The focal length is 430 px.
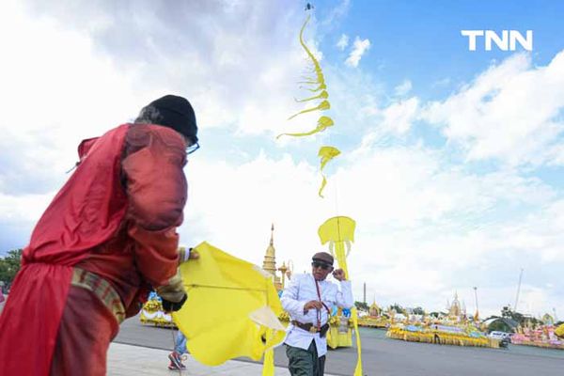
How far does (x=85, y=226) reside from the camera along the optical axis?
1.50 meters

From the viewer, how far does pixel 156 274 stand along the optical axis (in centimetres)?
152

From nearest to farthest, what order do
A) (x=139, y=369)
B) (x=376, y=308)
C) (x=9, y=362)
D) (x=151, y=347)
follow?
(x=9, y=362) → (x=139, y=369) → (x=151, y=347) → (x=376, y=308)

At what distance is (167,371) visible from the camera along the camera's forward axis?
7.28 meters

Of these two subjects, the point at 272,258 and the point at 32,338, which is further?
the point at 272,258

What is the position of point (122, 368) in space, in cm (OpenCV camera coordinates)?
(-263, 299, 712)

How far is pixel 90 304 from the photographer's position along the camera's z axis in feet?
4.66

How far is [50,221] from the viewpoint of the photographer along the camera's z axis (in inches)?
61.2

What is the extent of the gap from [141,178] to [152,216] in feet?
0.47

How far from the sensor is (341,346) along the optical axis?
1612 centimetres

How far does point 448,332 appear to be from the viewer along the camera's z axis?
2605cm

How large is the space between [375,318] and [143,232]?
48924 mm

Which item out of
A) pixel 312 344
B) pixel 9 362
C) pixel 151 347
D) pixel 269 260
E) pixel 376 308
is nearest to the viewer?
pixel 9 362

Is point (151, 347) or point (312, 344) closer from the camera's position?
point (312, 344)

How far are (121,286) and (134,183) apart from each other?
385 mm

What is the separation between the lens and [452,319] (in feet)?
125

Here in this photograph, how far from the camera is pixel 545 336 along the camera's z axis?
37.6 m

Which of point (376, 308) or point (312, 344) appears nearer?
point (312, 344)

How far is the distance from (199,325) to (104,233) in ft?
4.37

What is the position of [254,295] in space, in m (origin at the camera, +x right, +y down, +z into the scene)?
(-0.19, 0.74, 2.96)

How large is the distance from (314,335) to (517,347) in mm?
39257

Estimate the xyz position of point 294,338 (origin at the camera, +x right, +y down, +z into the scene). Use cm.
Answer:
(14, 163, 467)

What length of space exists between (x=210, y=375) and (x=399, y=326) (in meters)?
23.5
